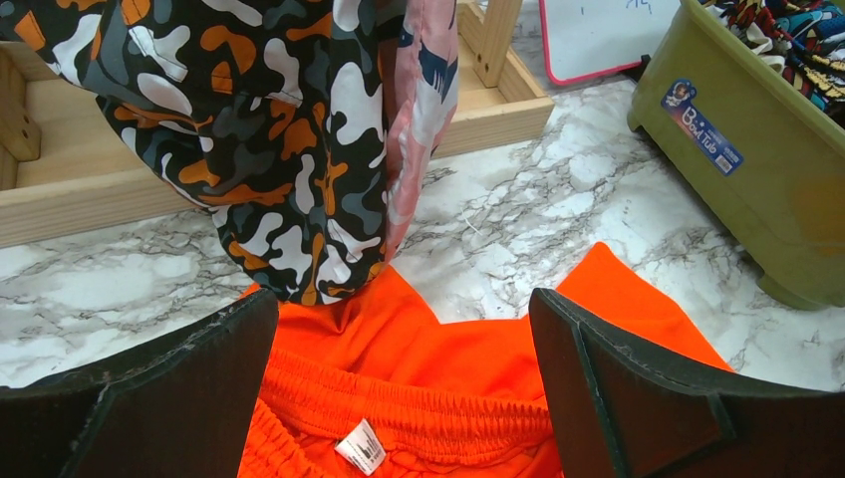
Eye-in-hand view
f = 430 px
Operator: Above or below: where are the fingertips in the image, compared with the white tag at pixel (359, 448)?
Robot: above
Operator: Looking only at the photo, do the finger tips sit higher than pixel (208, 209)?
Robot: no
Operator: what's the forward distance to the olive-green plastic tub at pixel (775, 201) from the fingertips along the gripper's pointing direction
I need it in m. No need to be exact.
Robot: 0.21
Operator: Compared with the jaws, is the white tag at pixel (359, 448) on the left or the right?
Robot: left
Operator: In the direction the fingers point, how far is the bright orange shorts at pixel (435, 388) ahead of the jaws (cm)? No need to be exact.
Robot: 4
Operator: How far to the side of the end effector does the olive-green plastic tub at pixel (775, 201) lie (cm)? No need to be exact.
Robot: 35 right
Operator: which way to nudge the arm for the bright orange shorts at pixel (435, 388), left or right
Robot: right
